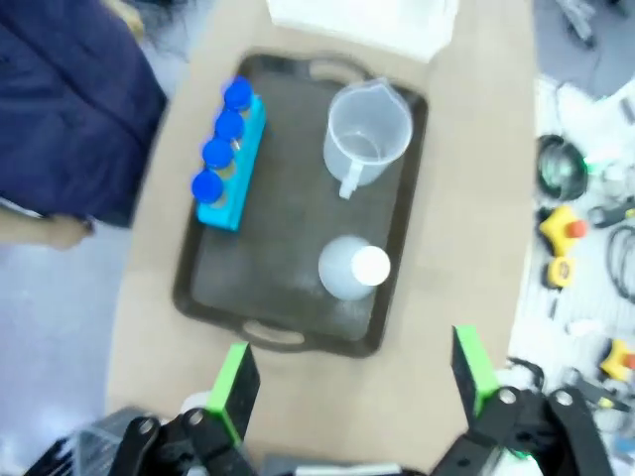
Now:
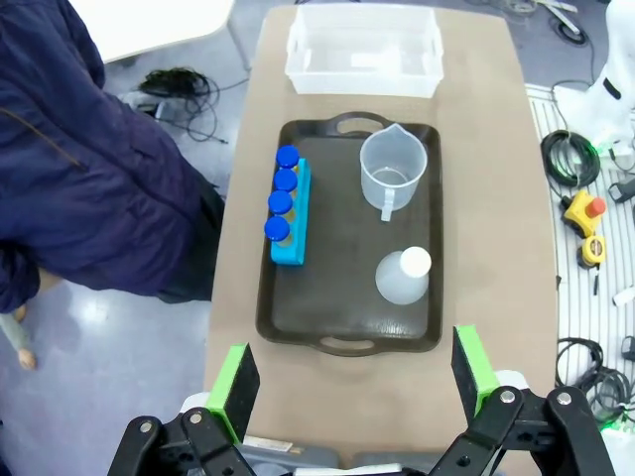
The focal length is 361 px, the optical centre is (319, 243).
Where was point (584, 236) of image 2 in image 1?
[554, 254]
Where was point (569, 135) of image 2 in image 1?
[563, 143]
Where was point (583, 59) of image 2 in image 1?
[587, 63]
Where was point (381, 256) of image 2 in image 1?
[330, 237]
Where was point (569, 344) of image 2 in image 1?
[511, 364]
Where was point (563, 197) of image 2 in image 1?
[541, 207]
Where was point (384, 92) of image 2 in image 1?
[375, 42]
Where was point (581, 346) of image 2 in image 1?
[524, 369]
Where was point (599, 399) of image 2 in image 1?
hidden
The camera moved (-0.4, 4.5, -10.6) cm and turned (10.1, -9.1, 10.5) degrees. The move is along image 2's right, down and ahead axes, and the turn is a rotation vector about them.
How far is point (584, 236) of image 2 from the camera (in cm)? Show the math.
Match in image 1: (554, 254)
Lens distortion: too large to triangulate
Estimated depth ≈ 66.6 cm
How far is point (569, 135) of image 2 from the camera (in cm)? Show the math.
Match in image 1: (563, 143)
Lens distortion: too large to triangulate
Estimated depth ≈ 70.4 cm
